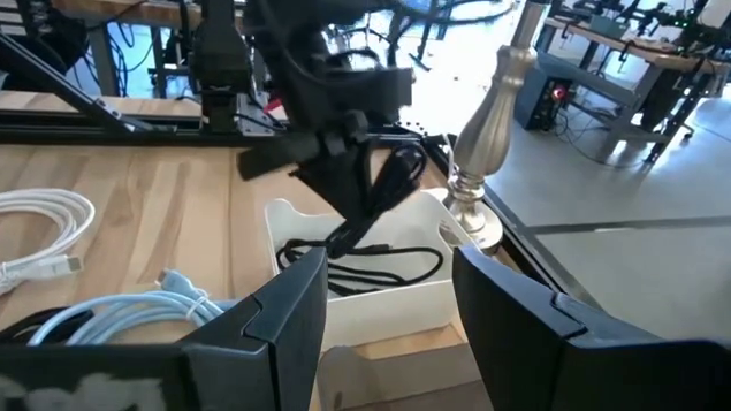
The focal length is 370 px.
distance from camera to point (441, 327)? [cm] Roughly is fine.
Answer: Point (441, 327) sits about 38 cm away.
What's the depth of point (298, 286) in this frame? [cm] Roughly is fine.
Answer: About 8 cm.
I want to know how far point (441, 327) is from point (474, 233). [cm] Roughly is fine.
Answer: They're about 14 cm apart.
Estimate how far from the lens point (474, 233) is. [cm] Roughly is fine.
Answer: It's roughly 46 cm from the lens.
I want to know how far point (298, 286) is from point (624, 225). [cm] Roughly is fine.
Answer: Roughly 284 cm.
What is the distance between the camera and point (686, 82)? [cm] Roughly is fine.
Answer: The camera is 297 cm from point (686, 82).
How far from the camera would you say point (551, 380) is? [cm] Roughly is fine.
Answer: Close to 7 cm.
